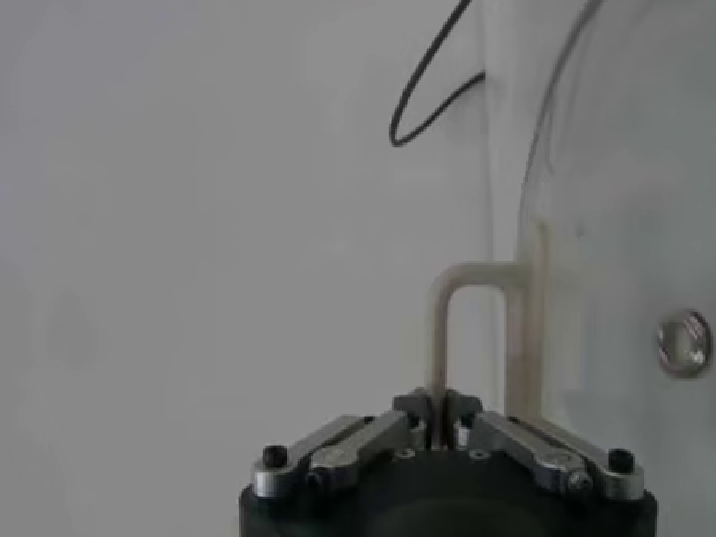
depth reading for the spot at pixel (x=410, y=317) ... 56 cm.
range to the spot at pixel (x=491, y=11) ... 58 cm.
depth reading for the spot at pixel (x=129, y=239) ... 59 cm.
